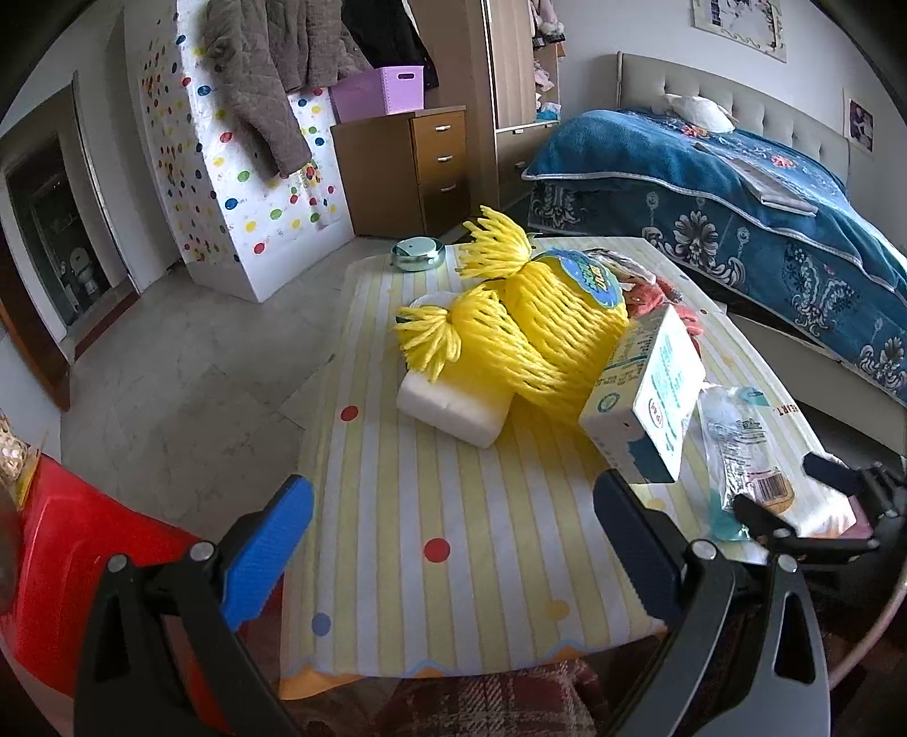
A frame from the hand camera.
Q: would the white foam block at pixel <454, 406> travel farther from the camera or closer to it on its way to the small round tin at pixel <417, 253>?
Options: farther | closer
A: farther
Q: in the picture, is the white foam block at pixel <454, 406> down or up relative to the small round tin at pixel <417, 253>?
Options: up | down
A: down
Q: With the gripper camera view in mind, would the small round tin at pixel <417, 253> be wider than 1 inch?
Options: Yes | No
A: Yes
